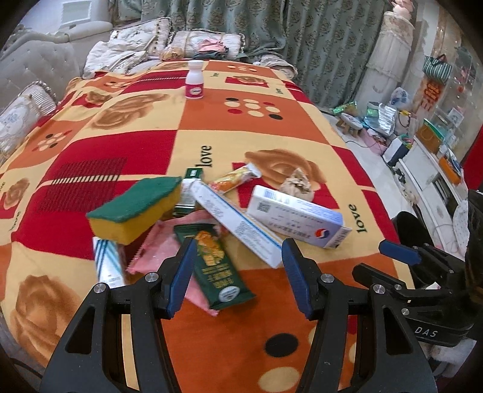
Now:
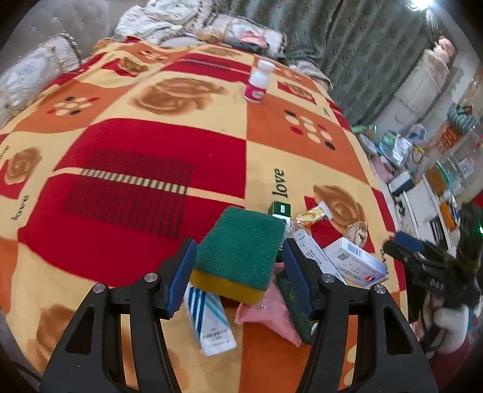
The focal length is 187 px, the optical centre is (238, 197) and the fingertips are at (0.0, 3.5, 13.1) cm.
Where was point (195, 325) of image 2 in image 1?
[97, 270]
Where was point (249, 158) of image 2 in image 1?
[176, 143]
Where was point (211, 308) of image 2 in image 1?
[109, 256]
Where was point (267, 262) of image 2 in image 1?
[137, 205]
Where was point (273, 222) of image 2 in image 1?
[166, 180]
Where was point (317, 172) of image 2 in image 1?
[253, 140]
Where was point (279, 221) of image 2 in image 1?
[172, 179]
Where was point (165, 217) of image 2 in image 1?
[101, 198]
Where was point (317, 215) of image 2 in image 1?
[238, 174]
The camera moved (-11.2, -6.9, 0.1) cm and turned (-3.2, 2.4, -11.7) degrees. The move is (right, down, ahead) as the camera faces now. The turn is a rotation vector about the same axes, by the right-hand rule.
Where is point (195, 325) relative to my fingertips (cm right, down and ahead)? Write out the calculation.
Same point in image 1: (97, 270)
Lens distortion: too large to triangulate
Estimated depth ≈ 12.1 cm
Right of the camera ≈ -3.5 cm
Down from the camera ≈ 10.2 cm
From the fingertips = (right, down, depth) − fingertips = (-3.5, 10.2, 12.1) − (0.0, 3.5, 13.1) = (-3.5, 6.7, -1.0) cm
Between the fingers? no
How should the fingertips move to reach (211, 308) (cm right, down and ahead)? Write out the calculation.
Same point in image 1: (109, 256)
Lens distortion: too large to triangulate
Estimated depth ≈ 13.3 cm
Right of the camera ≈ -2.3 cm
Down from the camera ≈ 9.1 cm
From the fingertips = (right, down, depth) − fingertips = (-2.3, 9.1, 13.3) − (0.0, 3.5, 13.1) = (-2.3, 5.6, 0.2) cm
Between the fingers? no
